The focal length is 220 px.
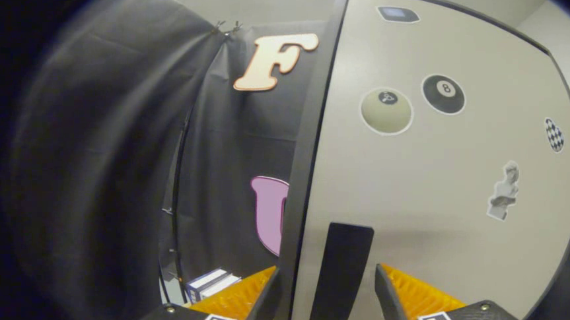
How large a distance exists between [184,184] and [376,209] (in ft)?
2.36

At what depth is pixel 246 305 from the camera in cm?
8.3

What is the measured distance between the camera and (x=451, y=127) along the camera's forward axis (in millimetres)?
136

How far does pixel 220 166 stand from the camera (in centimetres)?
69.0

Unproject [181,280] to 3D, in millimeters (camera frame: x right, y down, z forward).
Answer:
(-464, 533, 686)

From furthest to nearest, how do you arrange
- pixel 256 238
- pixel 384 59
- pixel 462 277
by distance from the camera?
1. pixel 256 238
2. pixel 384 59
3. pixel 462 277

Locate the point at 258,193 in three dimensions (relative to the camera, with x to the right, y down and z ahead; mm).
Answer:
(-80, 111, 626)

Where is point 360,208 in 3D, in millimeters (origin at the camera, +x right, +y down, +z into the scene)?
(55, 41, 147)

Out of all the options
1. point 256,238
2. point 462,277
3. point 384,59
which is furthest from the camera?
point 256,238

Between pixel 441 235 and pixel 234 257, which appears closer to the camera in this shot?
pixel 441 235

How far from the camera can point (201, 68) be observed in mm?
786

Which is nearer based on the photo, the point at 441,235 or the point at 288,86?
the point at 441,235

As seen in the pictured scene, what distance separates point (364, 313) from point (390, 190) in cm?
12.5

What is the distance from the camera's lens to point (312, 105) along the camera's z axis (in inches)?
6.66

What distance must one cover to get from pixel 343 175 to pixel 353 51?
134 millimetres

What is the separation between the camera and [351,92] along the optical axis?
0.17m

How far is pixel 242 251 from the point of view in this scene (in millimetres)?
616

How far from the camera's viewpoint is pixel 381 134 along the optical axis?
0.15m

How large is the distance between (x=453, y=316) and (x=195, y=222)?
0.77 metres

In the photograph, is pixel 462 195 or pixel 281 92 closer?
pixel 462 195

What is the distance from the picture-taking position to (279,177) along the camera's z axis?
2.010ft

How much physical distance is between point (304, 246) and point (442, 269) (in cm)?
11.9

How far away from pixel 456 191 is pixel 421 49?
160 millimetres
